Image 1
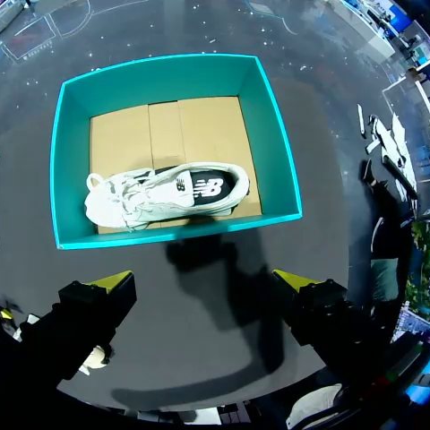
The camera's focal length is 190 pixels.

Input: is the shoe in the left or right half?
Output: left
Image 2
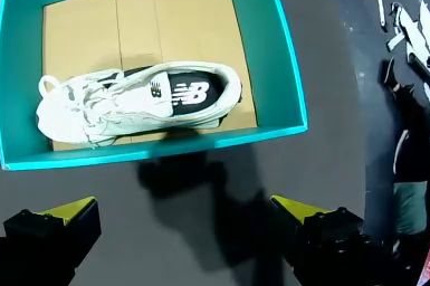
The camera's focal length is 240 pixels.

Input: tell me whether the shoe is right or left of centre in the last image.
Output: left
